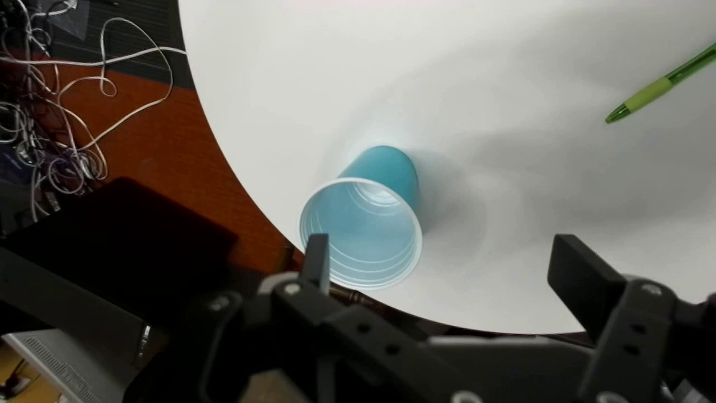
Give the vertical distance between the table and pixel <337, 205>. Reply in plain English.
Its height is 2.7 centimetres.
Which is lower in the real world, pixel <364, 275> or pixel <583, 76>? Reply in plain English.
Pixel <583, 76> is lower.
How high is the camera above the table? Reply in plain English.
The camera is at 36.6 centimetres.
